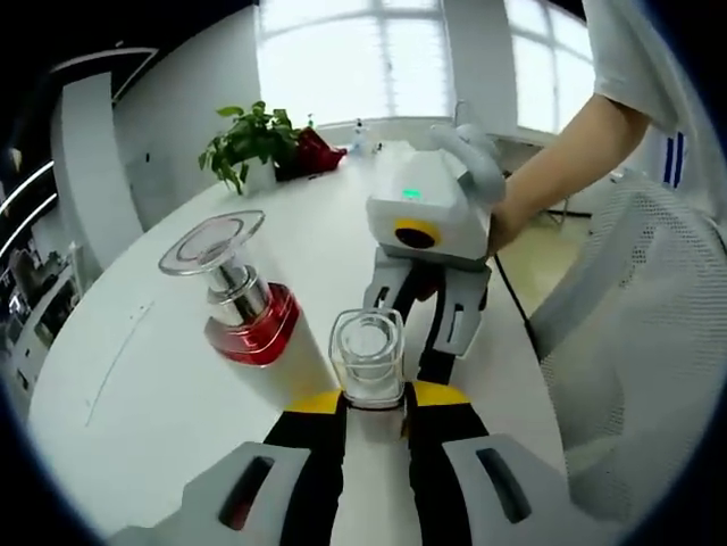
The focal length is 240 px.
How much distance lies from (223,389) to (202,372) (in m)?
0.042

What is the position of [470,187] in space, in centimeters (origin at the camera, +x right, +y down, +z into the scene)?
(5.5, -4.6, 11.6)

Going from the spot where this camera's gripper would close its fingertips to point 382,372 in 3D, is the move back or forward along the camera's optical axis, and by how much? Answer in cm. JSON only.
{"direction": "back", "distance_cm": 3.3}

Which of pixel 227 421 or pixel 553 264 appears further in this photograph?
pixel 553 264

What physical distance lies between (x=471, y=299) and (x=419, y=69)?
2.409 meters

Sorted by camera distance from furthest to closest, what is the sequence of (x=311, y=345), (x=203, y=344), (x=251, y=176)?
(x=251, y=176), (x=203, y=344), (x=311, y=345)

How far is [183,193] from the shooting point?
7.217 feet

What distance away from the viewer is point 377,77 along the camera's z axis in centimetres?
167.5

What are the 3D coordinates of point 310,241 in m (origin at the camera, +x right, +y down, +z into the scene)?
(-0.103, -0.056, 0.415)

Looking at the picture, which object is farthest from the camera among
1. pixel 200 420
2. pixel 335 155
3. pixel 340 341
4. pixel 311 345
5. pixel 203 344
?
pixel 335 155

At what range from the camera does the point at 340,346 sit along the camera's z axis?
92 millimetres

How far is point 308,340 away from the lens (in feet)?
0.363

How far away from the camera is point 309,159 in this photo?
826 millimetres

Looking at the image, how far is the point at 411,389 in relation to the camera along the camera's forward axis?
0.339 ft

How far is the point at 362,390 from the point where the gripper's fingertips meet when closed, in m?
0.028

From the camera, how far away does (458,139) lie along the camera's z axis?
0.114 m

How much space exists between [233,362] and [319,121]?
2.414m

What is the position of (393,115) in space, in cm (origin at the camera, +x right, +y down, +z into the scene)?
(23.2, -148.1, 191.2)

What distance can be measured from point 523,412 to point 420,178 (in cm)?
20.0

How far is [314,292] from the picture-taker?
303 mm

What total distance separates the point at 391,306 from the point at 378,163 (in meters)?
0.872

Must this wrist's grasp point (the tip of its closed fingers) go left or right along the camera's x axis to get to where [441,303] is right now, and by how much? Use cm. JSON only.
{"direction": "right", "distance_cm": 5.4}

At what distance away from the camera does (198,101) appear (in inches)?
62.35

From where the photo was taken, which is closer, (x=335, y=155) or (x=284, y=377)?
(x=284, y=377)

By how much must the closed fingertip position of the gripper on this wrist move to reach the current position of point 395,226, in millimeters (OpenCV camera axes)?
(17, -76, 7)

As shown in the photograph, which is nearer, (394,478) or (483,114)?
(394,478)

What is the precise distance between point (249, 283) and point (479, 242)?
0.120 meters
